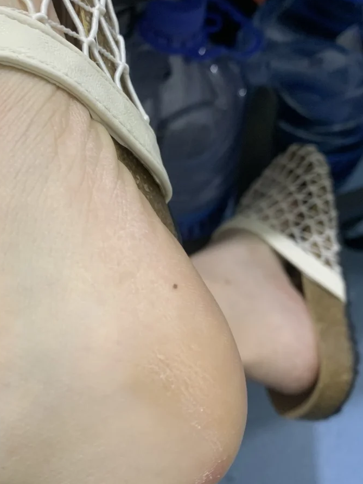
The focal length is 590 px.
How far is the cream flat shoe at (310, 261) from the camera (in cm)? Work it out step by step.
Edge pixels: (278, 155), (315, 420)
Actual size parallel to the image plane ~ 24.1 cm
Size in pixels = sqrt((315 - 278)**2 + (420 - 155)**2) = 268 px
Distance = focal length * actual size / size in pixels = 590 * 24.1 / 268 = 53.1 cm
